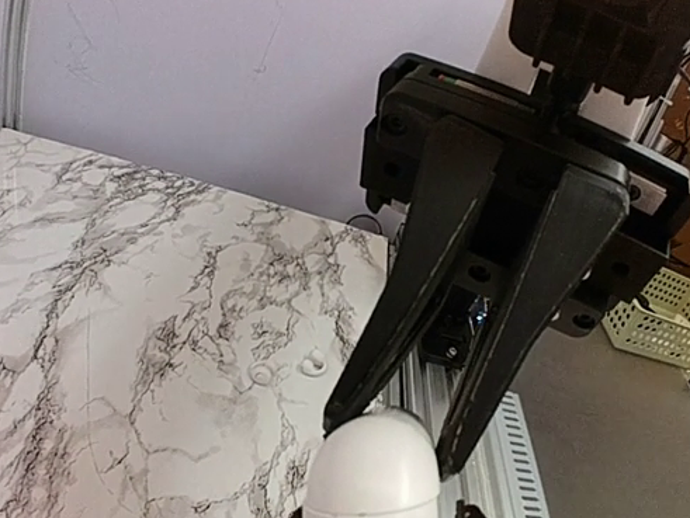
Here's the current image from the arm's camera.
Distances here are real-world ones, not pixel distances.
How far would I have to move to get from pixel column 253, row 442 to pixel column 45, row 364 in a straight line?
approximately 0.19 metres
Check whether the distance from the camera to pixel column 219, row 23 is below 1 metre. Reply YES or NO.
YES
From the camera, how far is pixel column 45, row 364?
approximately 0.34 metres
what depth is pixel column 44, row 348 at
approximately 0.35 metres
